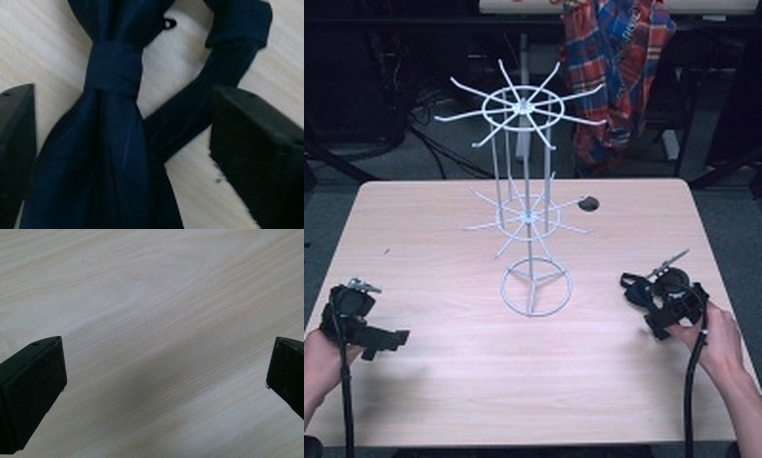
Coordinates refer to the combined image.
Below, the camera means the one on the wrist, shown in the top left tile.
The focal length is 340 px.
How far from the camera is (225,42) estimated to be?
0.357 feet

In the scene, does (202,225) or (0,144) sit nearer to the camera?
(0,144)

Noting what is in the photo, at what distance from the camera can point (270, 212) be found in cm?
7.9

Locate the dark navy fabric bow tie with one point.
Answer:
(115, 72)

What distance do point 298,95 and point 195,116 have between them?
0.232 ft

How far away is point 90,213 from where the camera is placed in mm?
108

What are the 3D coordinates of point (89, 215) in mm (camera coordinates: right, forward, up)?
(-20, 109, -32)

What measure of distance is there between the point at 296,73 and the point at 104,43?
0.096 metres

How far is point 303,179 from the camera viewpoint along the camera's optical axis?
0.249 ft

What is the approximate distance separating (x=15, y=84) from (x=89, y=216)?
0.177 feet

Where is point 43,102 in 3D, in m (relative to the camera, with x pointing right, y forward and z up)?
(-0.041, 0.123, 0.005)

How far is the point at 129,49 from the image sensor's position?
0.309 ft

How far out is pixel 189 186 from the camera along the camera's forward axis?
14.3 centimetres

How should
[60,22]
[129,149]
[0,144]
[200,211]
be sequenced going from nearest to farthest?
[0,144] → [129,149] → [60,22] → [200,211]

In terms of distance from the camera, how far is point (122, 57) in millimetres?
93

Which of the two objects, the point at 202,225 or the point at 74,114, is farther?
the point at 202,225

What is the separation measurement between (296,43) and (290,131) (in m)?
0.090

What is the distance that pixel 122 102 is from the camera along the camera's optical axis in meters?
0.092
